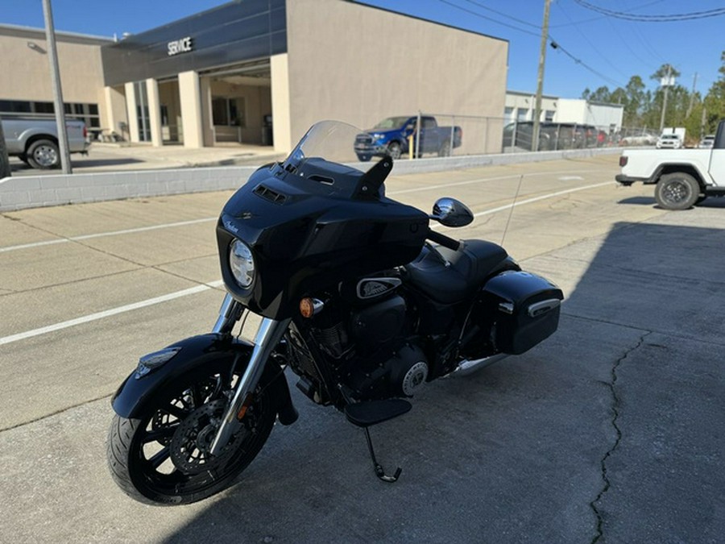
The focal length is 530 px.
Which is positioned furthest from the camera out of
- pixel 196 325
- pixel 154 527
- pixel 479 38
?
pixel 479 38

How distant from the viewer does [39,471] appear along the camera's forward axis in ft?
8.80

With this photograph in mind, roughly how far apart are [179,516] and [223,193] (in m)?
11.3

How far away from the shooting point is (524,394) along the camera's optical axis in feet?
11.6

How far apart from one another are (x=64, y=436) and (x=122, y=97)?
3613 centimetres

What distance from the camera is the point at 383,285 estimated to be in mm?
2629

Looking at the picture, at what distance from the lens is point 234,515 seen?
242 centimetres

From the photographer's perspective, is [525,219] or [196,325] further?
[525,219]

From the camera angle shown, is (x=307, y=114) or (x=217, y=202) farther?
(x=307, y=114)

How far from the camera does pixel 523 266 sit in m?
6.59

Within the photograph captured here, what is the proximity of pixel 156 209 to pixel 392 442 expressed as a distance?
879cm

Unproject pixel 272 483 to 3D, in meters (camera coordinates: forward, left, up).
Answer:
(2.64, 0.45, -1.06)

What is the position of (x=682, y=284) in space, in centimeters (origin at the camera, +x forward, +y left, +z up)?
(591, -360, -14)

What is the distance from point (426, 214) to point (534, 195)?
11843mm

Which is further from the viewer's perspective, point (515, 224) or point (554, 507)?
point (515, 224)

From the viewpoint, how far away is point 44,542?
2219mm

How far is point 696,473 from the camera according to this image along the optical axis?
2.72 m

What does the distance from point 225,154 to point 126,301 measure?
19238mm

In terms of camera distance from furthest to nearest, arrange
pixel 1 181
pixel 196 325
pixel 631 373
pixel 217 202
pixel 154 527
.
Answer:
1. pixel 217 202
2. pixel 1 181
3. pixel 196 325
4. pixel 631 373
5. pixel 154 527

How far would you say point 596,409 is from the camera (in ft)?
11.0

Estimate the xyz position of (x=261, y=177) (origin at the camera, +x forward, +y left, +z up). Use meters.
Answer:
(2.53, 0.49, 0.45)

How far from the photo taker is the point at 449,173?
18.9 metres

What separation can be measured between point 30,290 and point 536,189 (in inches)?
498
